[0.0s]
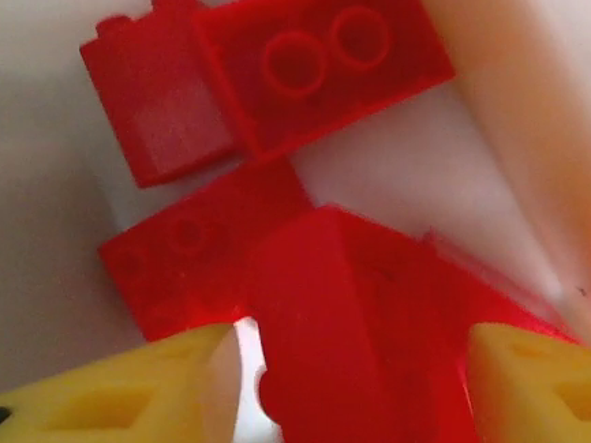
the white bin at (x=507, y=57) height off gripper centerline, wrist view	Up by 1.9 inches
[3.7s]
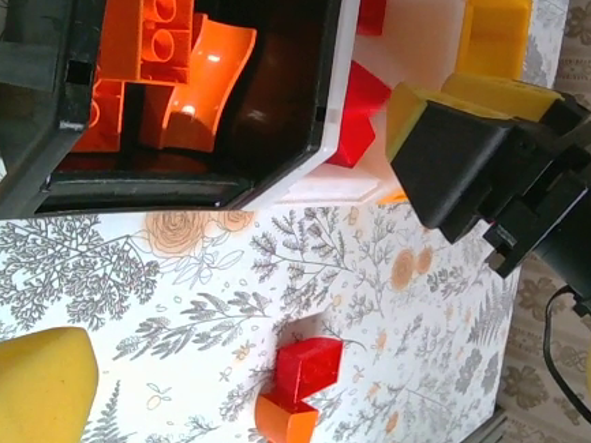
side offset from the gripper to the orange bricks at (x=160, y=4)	Left by 3.1 inches
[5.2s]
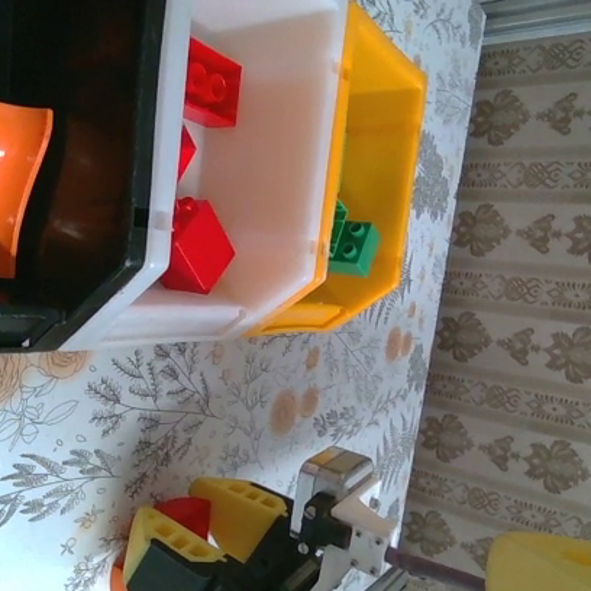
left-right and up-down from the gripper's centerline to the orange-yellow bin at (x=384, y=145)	Right by 4.0 inches / up by 1.1 inches
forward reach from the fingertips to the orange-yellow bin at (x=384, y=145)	13.3 inches
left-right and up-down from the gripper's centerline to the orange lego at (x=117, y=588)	Left by 2.7 inches / down by 7.8 inches
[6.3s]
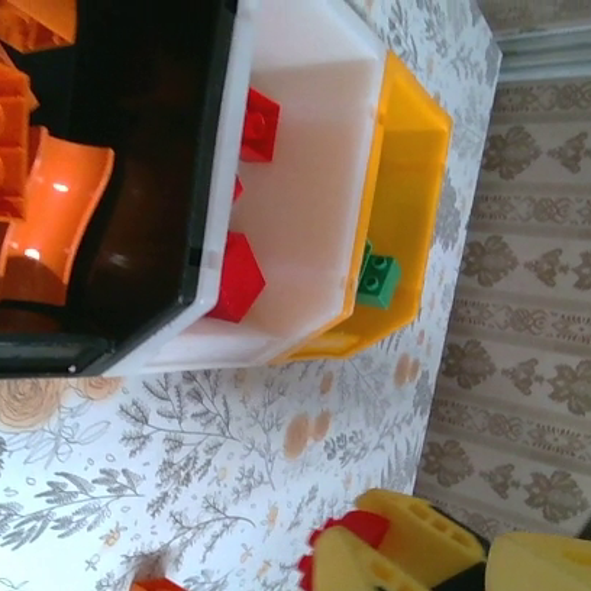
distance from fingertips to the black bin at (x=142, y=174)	6.6 inches
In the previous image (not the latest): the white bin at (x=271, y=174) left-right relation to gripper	Right
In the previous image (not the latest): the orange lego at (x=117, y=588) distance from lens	12.9 inches
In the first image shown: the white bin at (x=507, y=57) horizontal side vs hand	Right
